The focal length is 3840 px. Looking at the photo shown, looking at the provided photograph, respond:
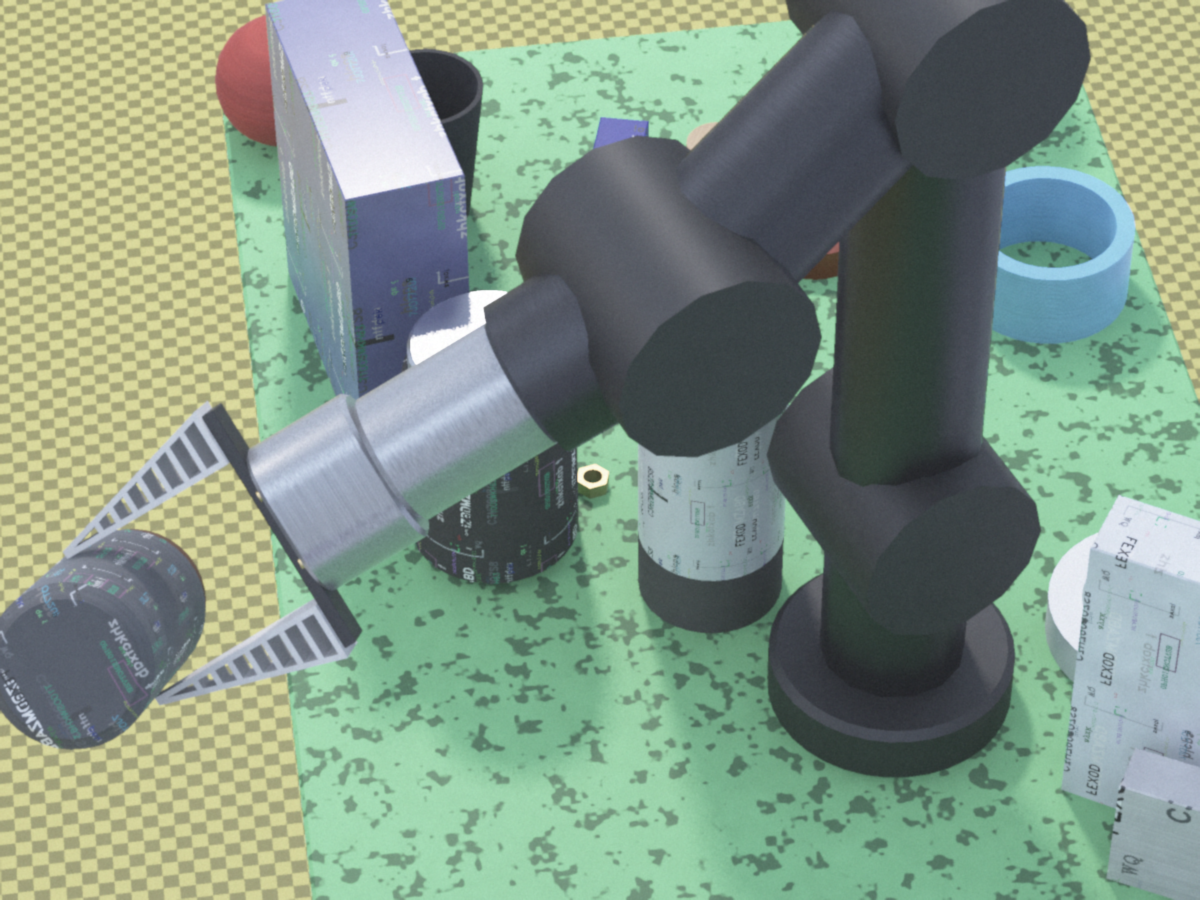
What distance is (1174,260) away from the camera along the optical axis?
3.259 metres

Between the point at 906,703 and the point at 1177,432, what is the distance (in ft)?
0.921

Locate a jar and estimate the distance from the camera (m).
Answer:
[99, 639], 1.600 m

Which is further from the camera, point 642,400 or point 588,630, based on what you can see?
point 588,630

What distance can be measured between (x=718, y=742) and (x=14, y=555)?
120.4 cm

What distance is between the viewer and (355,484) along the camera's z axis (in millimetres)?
1636

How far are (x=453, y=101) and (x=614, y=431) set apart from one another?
0.236 m

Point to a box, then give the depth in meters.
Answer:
(362, 185), 1.950 meters

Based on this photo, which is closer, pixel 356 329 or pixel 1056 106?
pixel 1056 106

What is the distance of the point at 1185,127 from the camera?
3.383 m

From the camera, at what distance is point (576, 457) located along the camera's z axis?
2000mm

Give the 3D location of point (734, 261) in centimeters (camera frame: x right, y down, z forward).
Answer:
(5.6, -7.8, 158.6)

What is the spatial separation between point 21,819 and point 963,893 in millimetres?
1138

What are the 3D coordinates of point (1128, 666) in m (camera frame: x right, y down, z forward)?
(0.253, 0.103, 1.835)

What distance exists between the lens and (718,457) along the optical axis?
1902 mm

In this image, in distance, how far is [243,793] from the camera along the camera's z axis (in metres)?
2.850

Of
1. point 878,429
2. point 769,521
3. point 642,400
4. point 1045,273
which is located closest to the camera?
point 642,400

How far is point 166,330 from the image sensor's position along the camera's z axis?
3.207 meters

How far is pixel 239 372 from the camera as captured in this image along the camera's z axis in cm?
317.0
